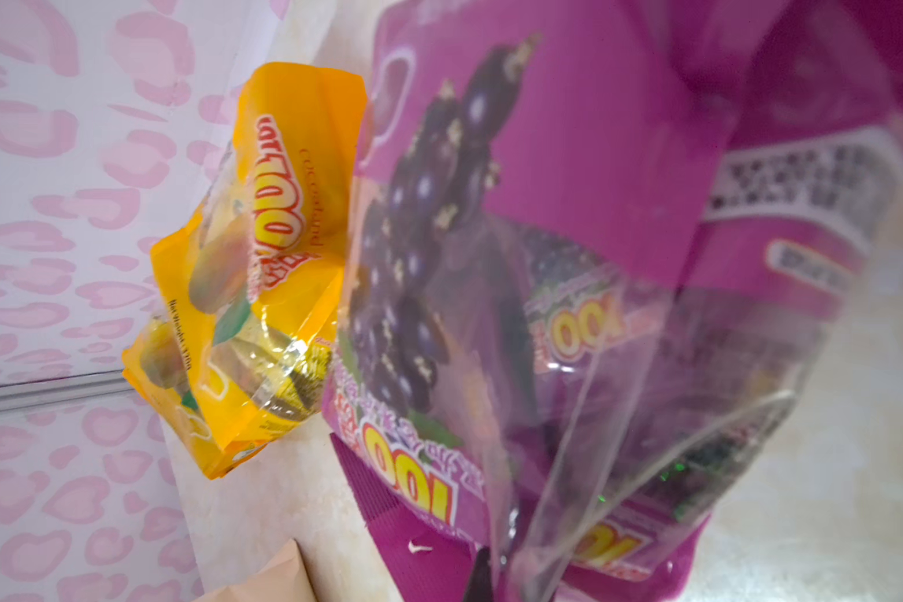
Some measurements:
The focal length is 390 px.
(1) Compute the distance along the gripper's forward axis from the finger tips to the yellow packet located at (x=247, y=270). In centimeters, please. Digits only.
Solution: 11.0
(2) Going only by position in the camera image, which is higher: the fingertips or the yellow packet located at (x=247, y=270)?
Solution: the yellow packet located at (x=247, y=270)
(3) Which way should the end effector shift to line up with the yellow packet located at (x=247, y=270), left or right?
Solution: left
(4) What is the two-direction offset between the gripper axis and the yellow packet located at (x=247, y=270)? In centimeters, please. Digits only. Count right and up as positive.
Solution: [-11.0, 3.8]
